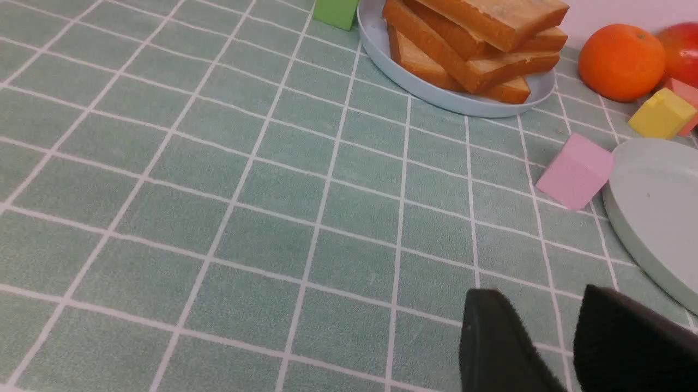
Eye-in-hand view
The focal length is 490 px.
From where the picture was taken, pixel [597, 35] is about 48 centimeters away.
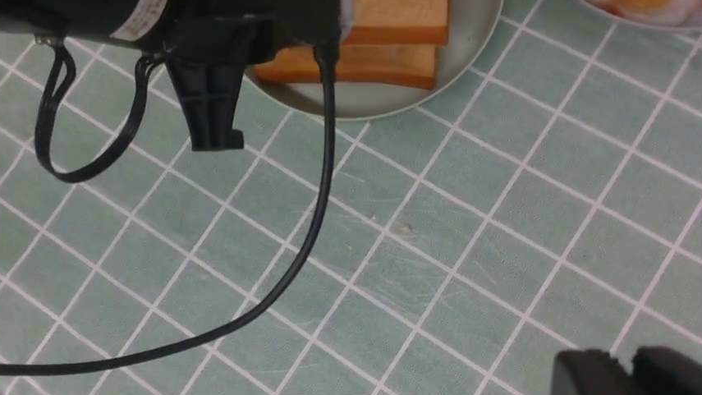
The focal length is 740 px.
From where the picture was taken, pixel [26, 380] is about 46 centimeters away.
